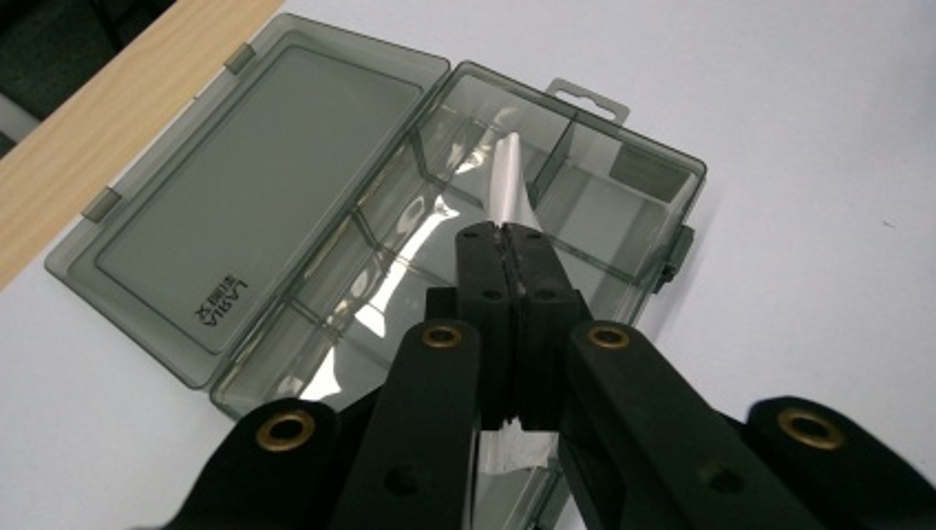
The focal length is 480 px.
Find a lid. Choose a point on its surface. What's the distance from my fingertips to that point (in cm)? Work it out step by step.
Where the fingertips would meet: pixel (510, 273), depth ≈ 11.2 cm
Lid: pixel (179, 255), depth ≈ 24.6 cm
Forward = object depth − fingertip depth = 24.6 − 11.2 = 13.4 cm
Right of the fingertips ≈ -15.8 cm
Down from the fingertips ≈ -0.7 cm
Straight-line distance = √(forward² + right² + down²) = √(13.4² + (-15.8)² + (-0.7)²) = 20.7 cm
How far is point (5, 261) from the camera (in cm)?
27.5
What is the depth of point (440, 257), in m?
0.24
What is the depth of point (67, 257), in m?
0.24
